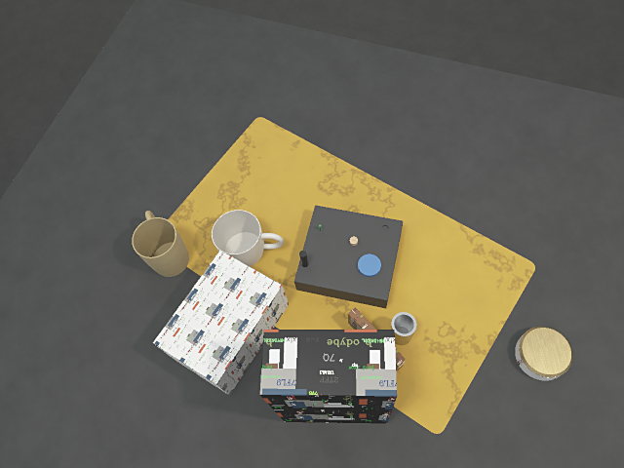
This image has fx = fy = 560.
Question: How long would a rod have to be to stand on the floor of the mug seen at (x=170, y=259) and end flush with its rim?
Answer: 0.093 m

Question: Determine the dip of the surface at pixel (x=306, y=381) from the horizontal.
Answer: 0 deg

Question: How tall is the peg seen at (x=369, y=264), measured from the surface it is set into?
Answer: 0.007 m

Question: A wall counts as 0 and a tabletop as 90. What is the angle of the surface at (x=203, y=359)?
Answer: 90 deg

